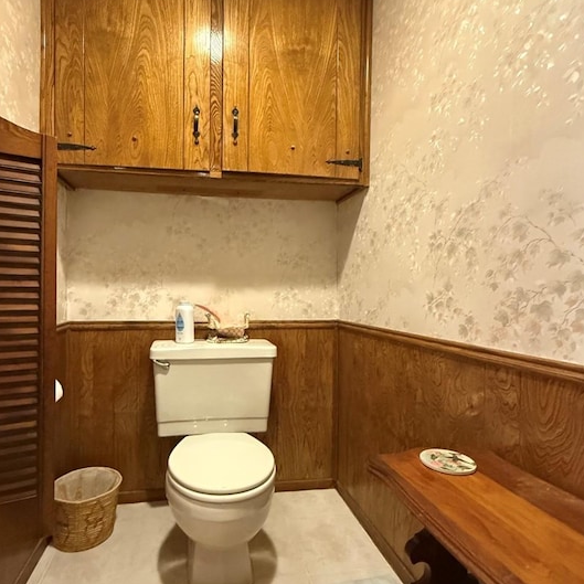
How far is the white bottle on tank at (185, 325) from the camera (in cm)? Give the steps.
Edges: (184, 302), (185, 343)
Actual span: about 17.9 cm
Span in pixels = sqrt((185 - 184)^2 + (343 - 302)^2) = 41 px
Focal length: about 360 px
Depth = focal length * actual span / span in pixels = 360 * 17.9 / 41 = 157.2 cm
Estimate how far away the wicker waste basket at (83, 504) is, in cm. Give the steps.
Edges: (87, 467), (87, 550)
Actual span: about 31.8 cm
Span in pixels = 550 - 467 = 83 px
Depth = focal length * actual span / span in pixels = 360 * 31.8 / 83 = 137.9 cm
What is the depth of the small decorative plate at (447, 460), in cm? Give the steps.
Edges: (418, 457), (477, 467)
Actual span: about 13.9 cm
Span in pixels = sqrt((477 - 418)^2 + (467 - 457)^2) = 60 px
Depth = focal length * actual span / span in pixels = 360 * 13.9 / 60 = 83.4 cm
